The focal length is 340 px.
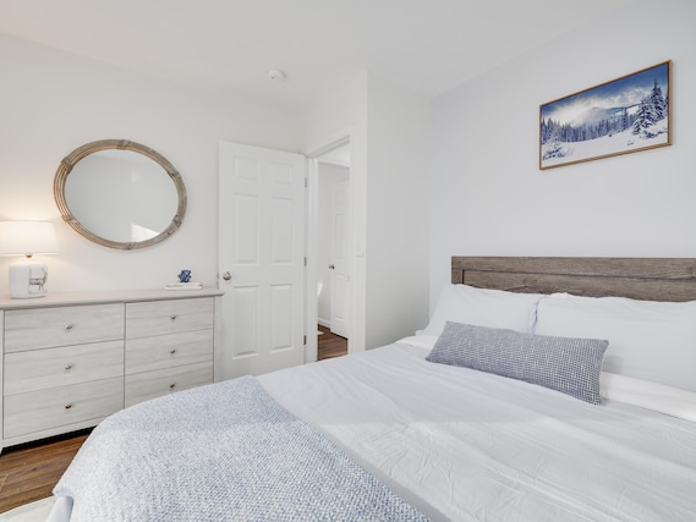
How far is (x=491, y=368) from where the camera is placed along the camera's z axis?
149cm

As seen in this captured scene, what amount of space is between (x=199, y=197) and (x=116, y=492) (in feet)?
8.10

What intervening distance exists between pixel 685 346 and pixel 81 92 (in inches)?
147

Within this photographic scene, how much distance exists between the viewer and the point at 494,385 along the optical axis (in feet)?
4.52

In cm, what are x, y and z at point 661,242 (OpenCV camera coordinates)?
(157, -9, 160)

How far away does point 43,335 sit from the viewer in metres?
2.02

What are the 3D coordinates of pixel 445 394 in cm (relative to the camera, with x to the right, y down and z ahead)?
(39, 53, 132)

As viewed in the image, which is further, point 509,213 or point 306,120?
point 306,120

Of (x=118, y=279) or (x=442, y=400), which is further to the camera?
(x=118, y=279)

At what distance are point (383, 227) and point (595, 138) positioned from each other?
1424 millimetres

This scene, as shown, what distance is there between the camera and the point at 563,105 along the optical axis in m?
1.97

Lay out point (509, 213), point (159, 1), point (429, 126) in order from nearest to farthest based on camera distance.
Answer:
point (159, 1), point (509, 213), point (429, 126)

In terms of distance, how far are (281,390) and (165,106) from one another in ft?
8.23

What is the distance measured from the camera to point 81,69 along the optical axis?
245 centimetres

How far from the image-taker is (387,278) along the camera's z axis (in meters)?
2.62

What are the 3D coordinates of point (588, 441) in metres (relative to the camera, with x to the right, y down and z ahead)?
(0.71, 0.54, 0.96)

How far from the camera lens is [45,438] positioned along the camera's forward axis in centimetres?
212

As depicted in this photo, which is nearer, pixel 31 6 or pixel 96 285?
pixel 31 6

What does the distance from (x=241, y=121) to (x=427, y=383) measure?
275cm

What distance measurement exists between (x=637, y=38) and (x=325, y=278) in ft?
13.5

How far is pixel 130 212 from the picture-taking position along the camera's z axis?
103 inches

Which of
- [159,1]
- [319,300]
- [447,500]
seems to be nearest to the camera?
[447,500]

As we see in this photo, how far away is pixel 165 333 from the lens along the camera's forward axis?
2.34 meters
